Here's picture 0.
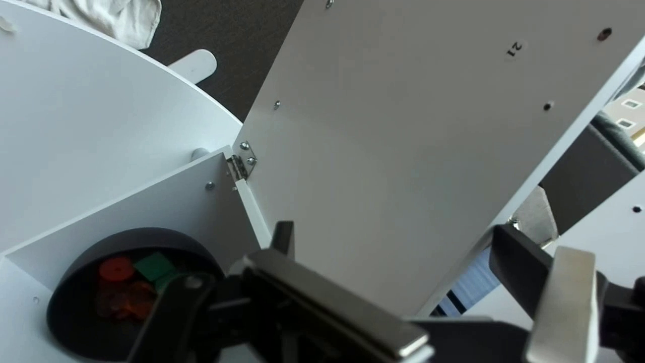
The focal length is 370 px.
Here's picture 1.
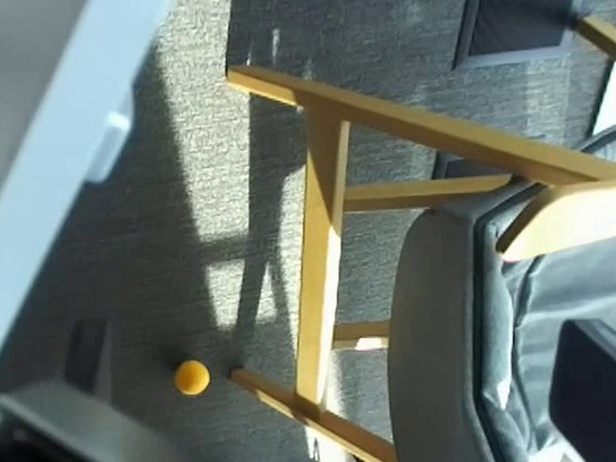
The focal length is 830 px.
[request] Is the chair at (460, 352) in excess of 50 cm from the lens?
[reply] Yes.
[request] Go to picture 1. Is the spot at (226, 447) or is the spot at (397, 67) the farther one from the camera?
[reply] spot at (226, 447)
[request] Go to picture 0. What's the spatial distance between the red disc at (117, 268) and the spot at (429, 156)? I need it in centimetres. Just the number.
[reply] 38.7
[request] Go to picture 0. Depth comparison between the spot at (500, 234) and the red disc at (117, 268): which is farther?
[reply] red disc at (117, 268)
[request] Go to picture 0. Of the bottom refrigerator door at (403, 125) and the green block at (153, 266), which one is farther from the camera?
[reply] green block
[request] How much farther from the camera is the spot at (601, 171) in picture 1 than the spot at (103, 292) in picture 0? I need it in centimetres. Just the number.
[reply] 58.2
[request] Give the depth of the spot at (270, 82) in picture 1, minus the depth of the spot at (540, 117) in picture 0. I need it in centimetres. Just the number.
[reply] 123.4
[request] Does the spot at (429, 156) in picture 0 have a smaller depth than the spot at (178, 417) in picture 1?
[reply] Yes.
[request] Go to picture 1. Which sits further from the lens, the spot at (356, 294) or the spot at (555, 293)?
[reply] spot at (356, 294)
